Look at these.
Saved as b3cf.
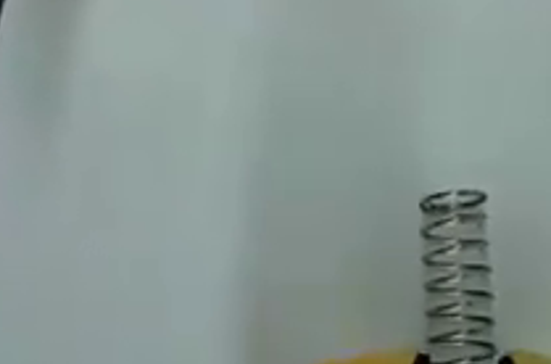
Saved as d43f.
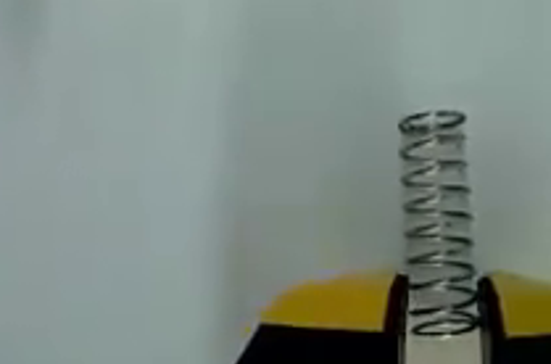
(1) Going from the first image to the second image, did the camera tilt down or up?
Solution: Down
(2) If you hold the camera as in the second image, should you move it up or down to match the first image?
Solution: Up
